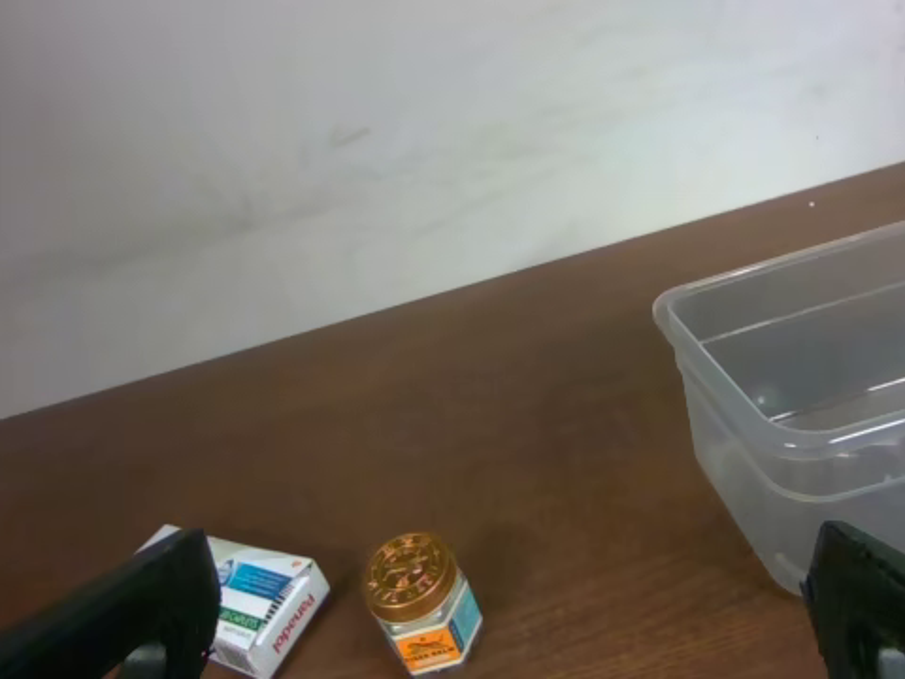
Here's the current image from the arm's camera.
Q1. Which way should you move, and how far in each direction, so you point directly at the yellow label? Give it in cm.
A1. left 3.7 and down 16.2

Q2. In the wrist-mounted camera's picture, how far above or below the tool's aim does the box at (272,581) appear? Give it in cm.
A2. down 16.7

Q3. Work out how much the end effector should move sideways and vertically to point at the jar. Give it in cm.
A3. left 4.2 and down 13.1

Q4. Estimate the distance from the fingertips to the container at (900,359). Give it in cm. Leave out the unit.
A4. 33.5

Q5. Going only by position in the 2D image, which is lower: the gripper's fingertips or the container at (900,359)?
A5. the gripper's fingertips

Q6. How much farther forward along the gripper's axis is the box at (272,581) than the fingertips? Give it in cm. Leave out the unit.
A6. 14.7

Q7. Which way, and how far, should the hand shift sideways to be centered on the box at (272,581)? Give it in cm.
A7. left 12.2

